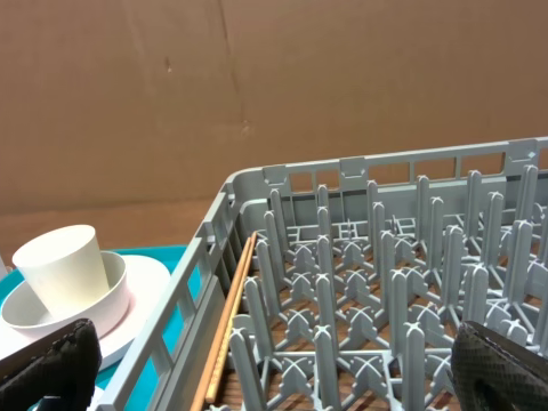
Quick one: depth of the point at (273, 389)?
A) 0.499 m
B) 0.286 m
B

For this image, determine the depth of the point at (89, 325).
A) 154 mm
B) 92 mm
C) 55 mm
B

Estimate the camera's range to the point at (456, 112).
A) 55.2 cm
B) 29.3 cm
A

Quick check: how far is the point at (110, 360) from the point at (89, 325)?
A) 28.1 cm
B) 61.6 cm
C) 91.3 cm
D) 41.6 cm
A

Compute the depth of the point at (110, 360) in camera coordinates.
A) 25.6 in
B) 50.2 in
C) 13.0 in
C

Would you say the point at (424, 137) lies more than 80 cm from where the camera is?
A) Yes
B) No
B

